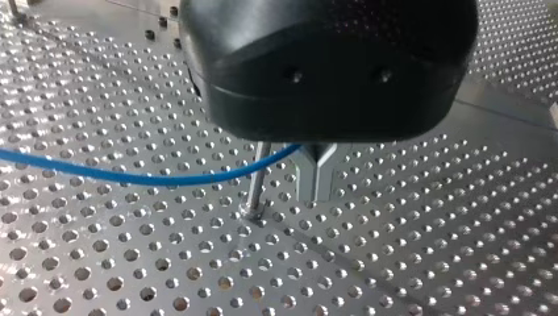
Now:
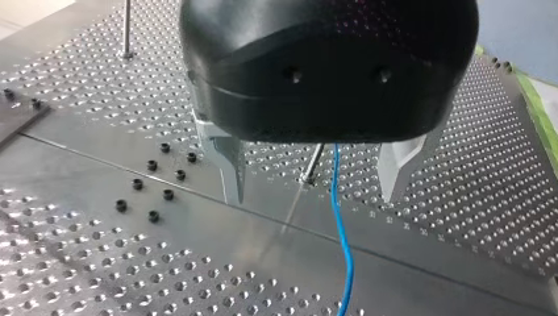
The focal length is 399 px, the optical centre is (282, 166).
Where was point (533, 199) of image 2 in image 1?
[544, 50]
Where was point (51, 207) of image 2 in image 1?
[92, 33]
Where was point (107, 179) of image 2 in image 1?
[136, 18]
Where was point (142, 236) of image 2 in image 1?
[169, 55]
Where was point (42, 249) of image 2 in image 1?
[87, 58]
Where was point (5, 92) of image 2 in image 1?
out of view
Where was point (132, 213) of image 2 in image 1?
[159, 40]
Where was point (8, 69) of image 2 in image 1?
out of view
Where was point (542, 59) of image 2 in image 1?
out of view
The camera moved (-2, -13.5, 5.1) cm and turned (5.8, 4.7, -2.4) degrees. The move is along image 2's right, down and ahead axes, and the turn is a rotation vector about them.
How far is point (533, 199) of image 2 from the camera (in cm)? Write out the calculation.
In image 1: (544, 50)
Lens distortion: small
Without the rotation = (544, 50) rotated by (-5.8, -4.7, 2.4) degrees = (498, 107)
Parallax in y = 107 − 199 = -92 px
Pixels from centre = 107 − 166 = -59 px
Depth = (focal length × move down − pixels from centre × move ahead) / parallax = (399 × (-13.5) − (-59) × 5.1) / (-92) = (-5386.5 − (-300.9)) / (-92) = -5085.6 / (-92) = 55.3 cm
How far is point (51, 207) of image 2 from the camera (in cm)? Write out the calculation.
In image 1: (92, 33)
Lens distortion: small
Without the rotation = (92, 33) rotated by (-5.8, -4.7, 2.4) degrees = (62, 63)
Parallax in y = 63 − 207 = -144 px
Pixels from centre = 63 − 166 = -103 px
Depth = (focal length × move down − pixels from centre × move ahead) / parallax = (399 × (-13.5) − (-103) × 5.1) / (-144) = (-5386.5 − (-525.3)) / (-144) = -4861.2 / (-144) = 33.8 cm
